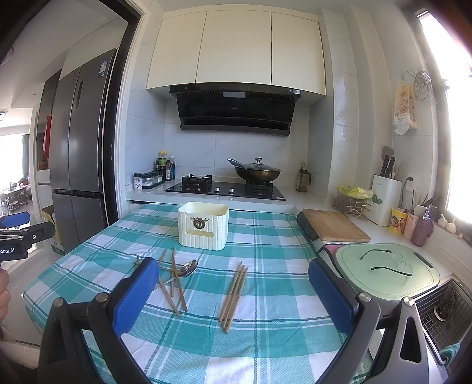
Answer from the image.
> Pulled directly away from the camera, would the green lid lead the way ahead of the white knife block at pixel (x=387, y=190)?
No
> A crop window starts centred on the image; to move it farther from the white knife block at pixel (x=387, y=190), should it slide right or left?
Left
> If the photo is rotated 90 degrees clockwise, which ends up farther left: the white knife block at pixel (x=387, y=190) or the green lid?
The green lid
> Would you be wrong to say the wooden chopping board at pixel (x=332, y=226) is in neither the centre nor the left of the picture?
No
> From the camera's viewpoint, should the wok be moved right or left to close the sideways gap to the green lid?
Right
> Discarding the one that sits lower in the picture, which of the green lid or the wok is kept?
The wok
